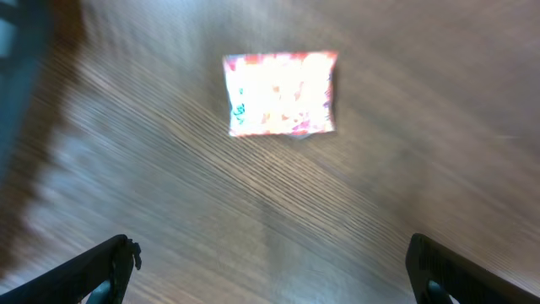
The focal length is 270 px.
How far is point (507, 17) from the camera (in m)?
0.195
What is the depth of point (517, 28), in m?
0.197
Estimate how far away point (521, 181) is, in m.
0.223
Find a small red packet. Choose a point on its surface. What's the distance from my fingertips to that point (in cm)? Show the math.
Where the fingertips would meet: at (267, 249), depth ≈ 9.5 cm
Small red packet: at (278, 83), depth ≈ 20.8 cm
Ahead = object depth - fingertip depth = 20.8 - 9.5 = 11.3 cm
Right of the fingertips ≈ 0.7 cm
Down from the fingertips ≈ -8.6 cm
Distance = √(ahead² + right² + down²) = √(11.3² + 0.7² + (-8.6)²) = 14.2 cm
